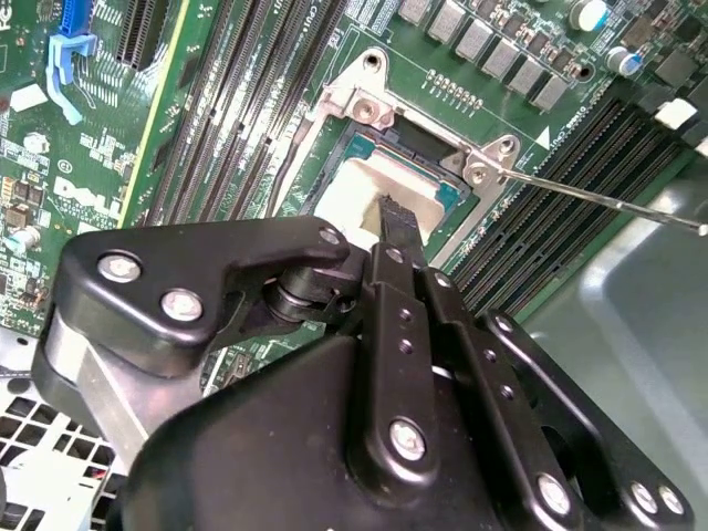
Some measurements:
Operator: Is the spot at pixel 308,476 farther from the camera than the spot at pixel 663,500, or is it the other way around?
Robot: the spot at pixel 663,500
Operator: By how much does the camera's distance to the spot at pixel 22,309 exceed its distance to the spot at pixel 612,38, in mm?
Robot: approximately 68 millimeters
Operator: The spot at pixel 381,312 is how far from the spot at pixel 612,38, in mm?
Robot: approximately 119 millimeters
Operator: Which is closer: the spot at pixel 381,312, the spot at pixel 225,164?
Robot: the spot at pixel 381,312
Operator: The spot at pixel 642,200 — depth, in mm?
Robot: approximately 167 millimeters
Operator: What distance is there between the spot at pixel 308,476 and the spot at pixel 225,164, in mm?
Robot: approximately 125 millimeters
